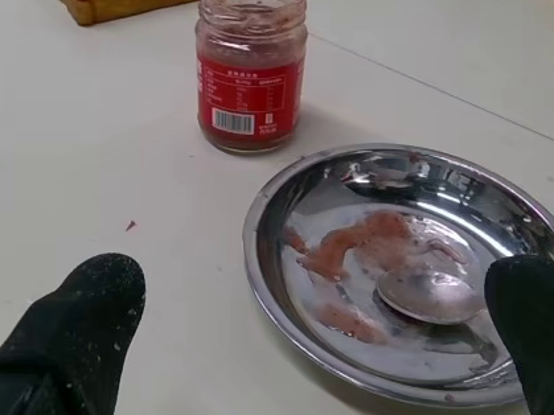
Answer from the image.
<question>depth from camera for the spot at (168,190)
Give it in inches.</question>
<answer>10.4 inches</answer>
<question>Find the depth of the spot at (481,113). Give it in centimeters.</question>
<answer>34.2 centimeters</answer>
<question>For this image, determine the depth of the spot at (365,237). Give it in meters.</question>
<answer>0.248 meters</answer>
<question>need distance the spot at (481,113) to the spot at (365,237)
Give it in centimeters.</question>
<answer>15.0 centimeters</answer>
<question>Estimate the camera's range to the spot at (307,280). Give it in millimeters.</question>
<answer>226 millimeters</answer>
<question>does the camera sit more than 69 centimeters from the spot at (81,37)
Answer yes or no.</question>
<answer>no</answer>
